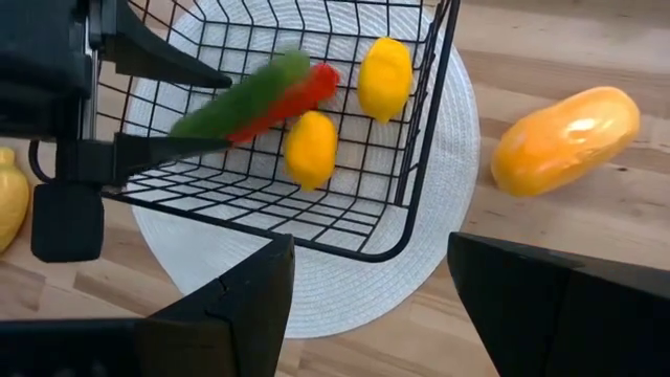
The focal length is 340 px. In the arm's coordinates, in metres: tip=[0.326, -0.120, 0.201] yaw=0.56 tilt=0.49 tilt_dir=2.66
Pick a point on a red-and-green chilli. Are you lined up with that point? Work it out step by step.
Red-and-green chilli: pixel (257, 96)
Going straight down, the gripper lands at: (398, 232)
Gap right in the picture ≈ -0.116 m
Gap up in the picture ≈ 0.101 m
Picture right, in the arm's axes = (cos(yaw), sin(yaw)) = (cos(0.56), sin(0.56)) = (0.847, 0.531)
Picture up, in the arm's axes = (-sin(yaw), cos(yaw)) = (-0.531, 0.847)
Move = gap right · picture right + gap up · picture up = -0.116 · (0.847, 0.531) + 0.101 · (-0.531, 0.847) = (-0.152, 0.024) m
Goal = tip + move = (0.326, -0.120) + (-0.152, 0.024) = (0.174, -0.096) m
Distance to move = √((-0.152)² + 0.024²) = 0.154 m
Lined up (within 0.02 m)? 0.154 ≥ 0.02, so no
